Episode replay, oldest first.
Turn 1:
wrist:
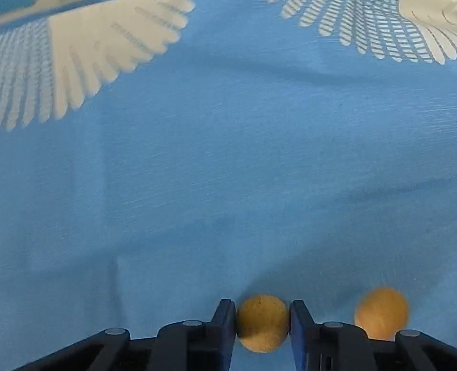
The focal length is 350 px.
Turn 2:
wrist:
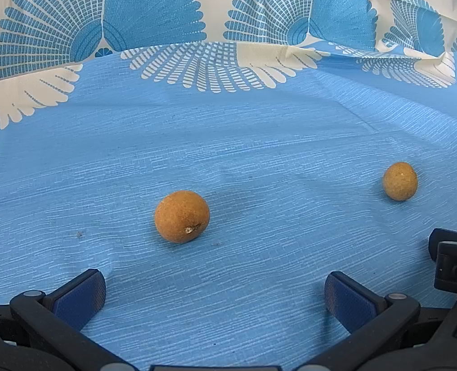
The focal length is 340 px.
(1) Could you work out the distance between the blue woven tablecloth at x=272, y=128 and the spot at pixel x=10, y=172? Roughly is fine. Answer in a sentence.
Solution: I'd say 205 mm.
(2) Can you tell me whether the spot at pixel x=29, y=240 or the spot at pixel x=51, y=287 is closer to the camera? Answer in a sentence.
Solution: Pretty sure it's the spot at pixel x=51, y=287.
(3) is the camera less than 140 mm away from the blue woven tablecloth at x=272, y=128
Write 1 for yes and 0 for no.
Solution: 0
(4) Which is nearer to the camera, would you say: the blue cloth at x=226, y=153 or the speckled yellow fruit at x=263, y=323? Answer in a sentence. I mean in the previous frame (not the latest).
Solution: The speckled yellow fruit is the nearer one.
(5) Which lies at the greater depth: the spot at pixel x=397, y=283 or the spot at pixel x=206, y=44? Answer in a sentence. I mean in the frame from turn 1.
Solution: The spot at pixel x=206, y=44 is further away.
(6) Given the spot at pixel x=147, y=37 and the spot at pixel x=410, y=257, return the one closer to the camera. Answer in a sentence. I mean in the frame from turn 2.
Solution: The spot at pixel x=410, y=257 is closer.
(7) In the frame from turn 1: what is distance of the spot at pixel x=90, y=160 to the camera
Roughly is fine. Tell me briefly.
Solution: 203 mm, roughly.
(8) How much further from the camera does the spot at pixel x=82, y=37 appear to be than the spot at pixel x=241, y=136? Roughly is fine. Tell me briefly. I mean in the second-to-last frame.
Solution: 34 mm behind.
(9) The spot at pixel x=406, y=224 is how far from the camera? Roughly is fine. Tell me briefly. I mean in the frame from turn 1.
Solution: About 180 mm from the camera.
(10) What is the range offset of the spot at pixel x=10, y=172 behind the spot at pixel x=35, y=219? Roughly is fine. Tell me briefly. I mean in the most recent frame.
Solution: Just about 34 mm.
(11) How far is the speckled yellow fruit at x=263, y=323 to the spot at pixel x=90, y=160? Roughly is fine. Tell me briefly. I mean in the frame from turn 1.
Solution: About 140 mm.
